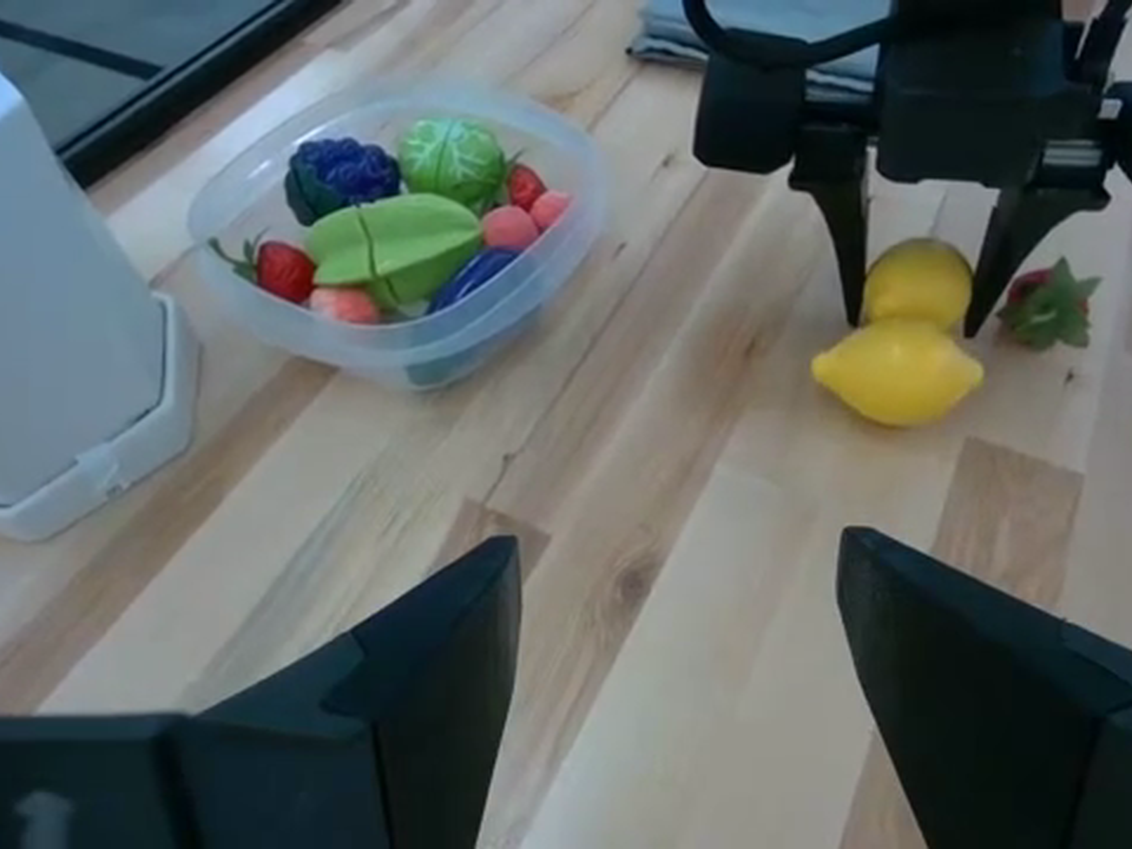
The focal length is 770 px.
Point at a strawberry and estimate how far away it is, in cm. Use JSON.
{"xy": [1050, 303], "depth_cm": 32.9}
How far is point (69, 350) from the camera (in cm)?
27.4
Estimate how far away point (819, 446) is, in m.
0.315
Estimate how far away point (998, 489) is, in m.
0.300
